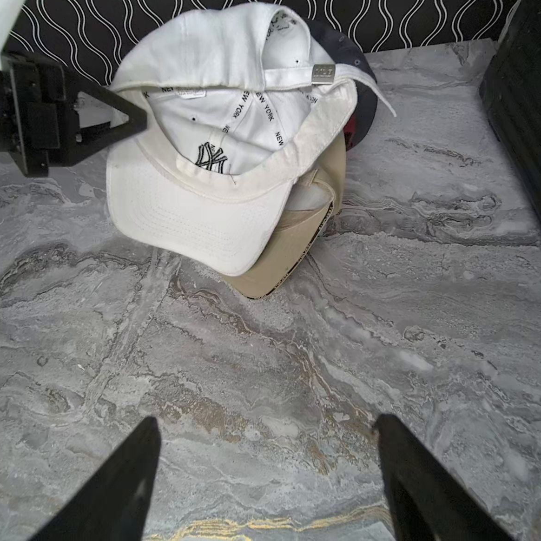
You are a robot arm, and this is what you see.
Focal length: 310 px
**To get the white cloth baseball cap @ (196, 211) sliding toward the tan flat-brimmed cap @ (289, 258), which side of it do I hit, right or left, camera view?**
left

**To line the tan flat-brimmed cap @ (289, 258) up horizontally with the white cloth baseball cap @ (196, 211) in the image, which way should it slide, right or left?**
left

